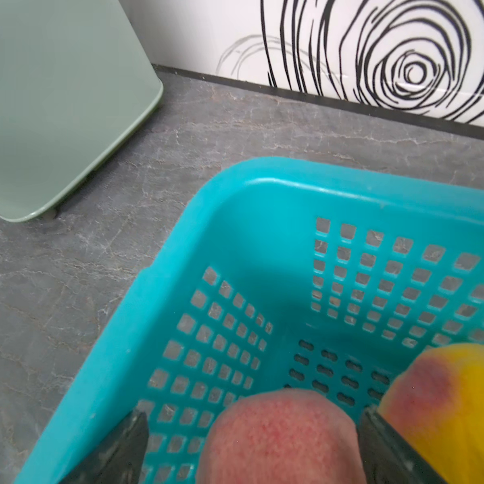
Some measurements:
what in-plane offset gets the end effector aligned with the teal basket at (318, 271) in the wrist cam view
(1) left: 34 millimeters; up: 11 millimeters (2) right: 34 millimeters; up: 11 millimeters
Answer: (2) right: 34 millimeters; up: 11 millimeters
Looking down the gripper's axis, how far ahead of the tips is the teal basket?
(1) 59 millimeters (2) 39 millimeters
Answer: (1) 59 millimeters
